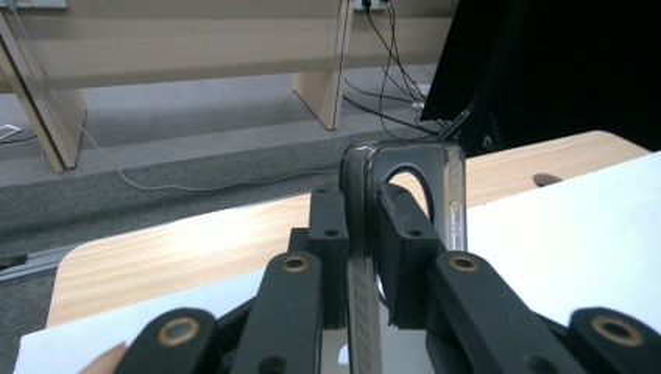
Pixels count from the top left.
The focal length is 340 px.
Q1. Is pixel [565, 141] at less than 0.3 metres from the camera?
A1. No.

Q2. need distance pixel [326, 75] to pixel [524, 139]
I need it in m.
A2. Estimated: 0.93 metres.

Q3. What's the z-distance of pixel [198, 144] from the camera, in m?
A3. Approximately 1.61 metres.

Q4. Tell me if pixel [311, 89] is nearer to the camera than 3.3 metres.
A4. Yes.

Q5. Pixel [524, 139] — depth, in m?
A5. Roughly 1.31 metres.

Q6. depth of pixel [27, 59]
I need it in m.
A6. Somewhere near 1.14 metres.

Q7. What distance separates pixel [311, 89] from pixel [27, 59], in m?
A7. The distance is about 1.20 metres.

